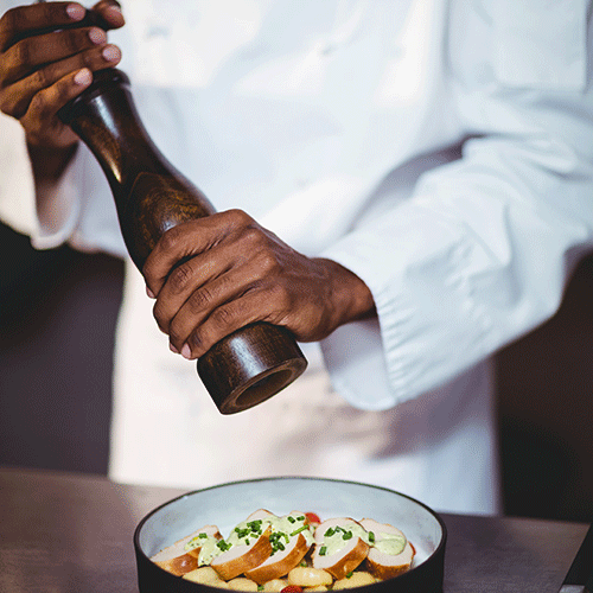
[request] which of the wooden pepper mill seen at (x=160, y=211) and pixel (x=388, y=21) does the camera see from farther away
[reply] pixel (x=388, y=21)
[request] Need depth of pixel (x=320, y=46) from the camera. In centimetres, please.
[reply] 102.4 cm
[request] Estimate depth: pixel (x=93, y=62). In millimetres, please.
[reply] 803 mm
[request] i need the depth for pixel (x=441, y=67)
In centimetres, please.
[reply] 103.7 cm
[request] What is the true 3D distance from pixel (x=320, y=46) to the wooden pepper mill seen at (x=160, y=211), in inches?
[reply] 12.9 in
